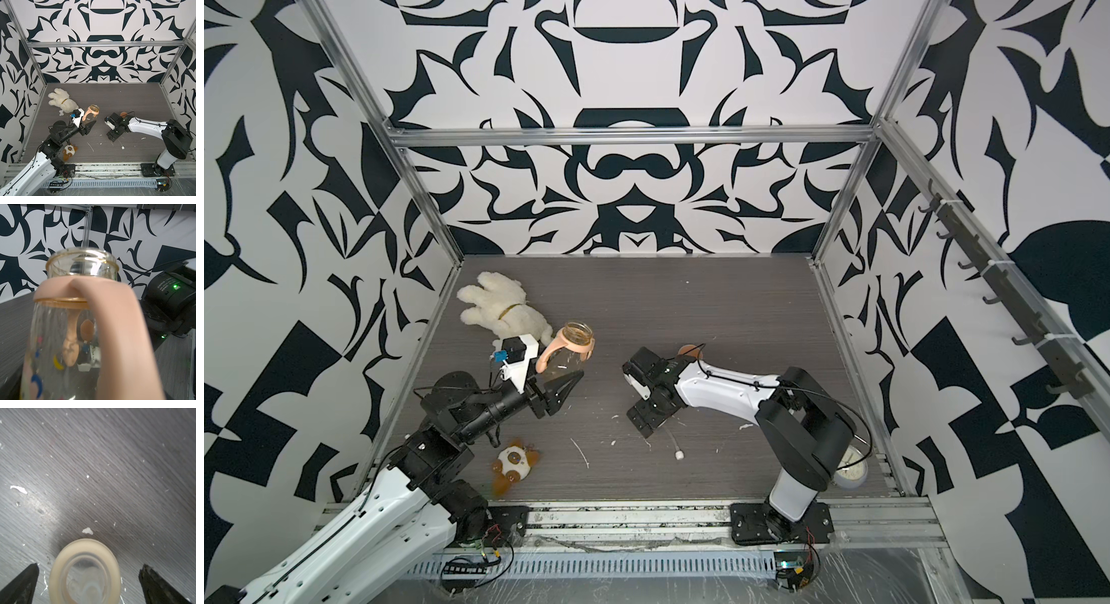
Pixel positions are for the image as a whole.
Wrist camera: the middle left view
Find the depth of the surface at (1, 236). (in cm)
43.3
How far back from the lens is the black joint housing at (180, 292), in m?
0.193
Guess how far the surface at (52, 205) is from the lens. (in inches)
22.3
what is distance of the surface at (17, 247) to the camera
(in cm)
50.1
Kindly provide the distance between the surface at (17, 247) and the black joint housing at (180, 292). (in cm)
61.7
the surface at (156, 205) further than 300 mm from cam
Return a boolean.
True
